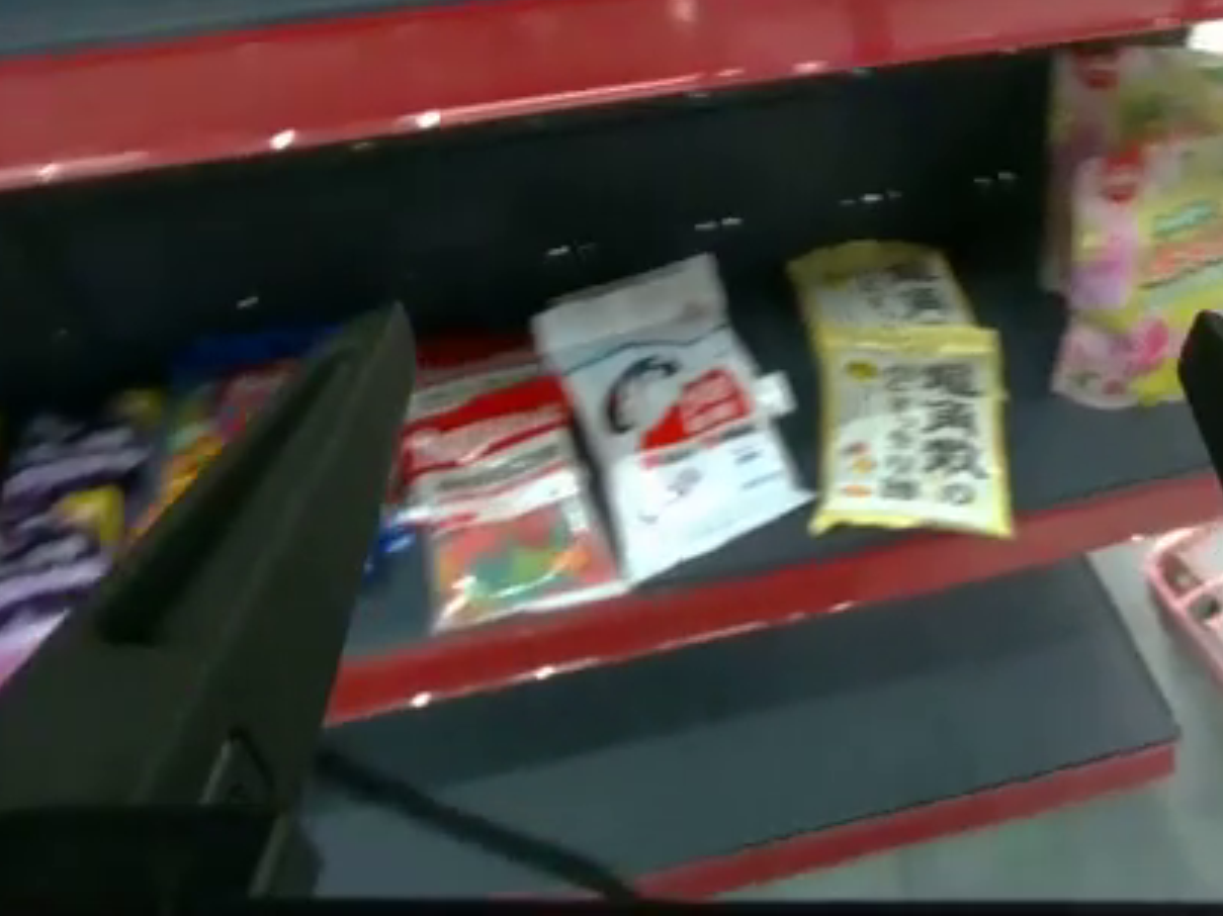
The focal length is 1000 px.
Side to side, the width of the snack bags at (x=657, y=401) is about 129 millimetres.
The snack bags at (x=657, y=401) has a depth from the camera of 699 millimetres.
